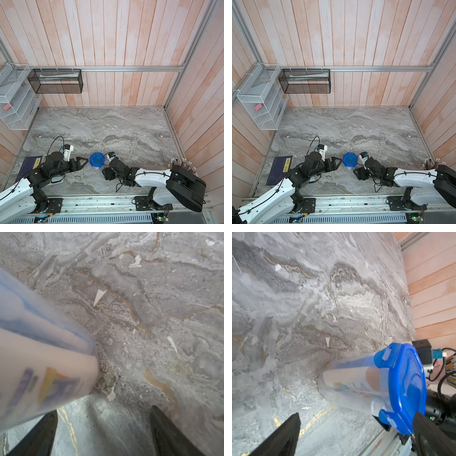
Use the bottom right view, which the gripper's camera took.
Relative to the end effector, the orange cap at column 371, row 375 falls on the right.
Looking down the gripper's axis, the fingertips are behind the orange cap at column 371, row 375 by 5.0 centimetres.
